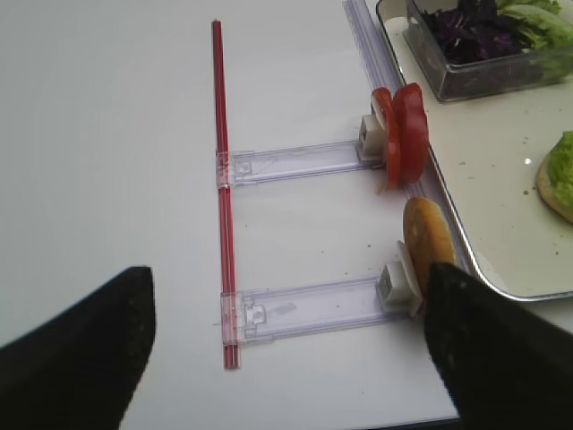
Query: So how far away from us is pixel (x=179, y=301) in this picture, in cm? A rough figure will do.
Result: 34
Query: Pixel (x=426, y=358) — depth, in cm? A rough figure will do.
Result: 31
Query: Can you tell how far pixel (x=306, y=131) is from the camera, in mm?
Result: 428
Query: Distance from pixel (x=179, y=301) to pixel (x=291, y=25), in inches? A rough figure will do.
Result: 14
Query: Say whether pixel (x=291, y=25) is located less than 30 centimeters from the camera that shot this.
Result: no
